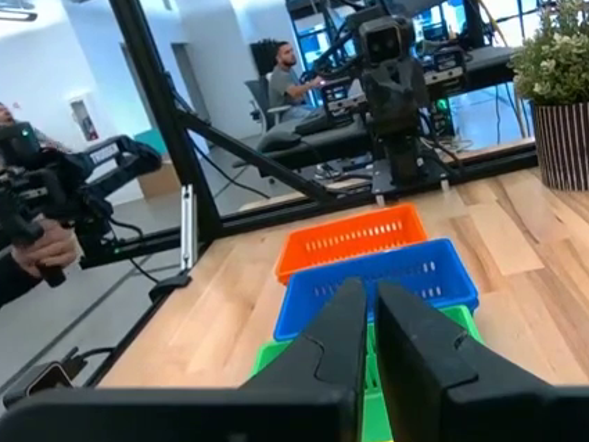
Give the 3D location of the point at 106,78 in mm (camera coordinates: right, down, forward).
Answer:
(-2043, -1558, 5064)

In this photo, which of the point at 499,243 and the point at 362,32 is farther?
the point at 362,32

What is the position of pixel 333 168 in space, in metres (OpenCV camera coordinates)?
(0.097, -0.129, 1.100)

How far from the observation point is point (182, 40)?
195.79 inches

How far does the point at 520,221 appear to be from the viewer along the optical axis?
1.739ft

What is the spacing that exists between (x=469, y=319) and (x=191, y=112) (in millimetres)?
601

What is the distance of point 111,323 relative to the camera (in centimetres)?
272.7

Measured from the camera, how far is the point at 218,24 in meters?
4.942

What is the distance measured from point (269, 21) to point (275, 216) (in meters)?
4.677

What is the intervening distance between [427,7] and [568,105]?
682 millimetres

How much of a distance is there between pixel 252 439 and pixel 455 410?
3.5cm

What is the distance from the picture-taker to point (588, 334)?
328 mm

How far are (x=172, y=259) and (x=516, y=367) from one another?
2.548ft

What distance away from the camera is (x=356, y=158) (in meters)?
1.139

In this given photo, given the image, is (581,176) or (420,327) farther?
(581,176)

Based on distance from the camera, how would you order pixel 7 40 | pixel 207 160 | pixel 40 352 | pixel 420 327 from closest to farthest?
pixel 420 327, pixel 207 160, pixel 40 352, pixel 7 40

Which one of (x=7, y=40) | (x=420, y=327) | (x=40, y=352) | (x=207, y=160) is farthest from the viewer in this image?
(x=7, y=40)

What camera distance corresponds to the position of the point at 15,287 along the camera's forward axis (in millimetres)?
625

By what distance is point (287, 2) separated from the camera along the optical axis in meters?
4.744

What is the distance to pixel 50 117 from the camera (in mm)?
4960

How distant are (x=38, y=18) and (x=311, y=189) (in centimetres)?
516.4

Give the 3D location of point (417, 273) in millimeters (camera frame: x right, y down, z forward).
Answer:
(110, 47, 395)
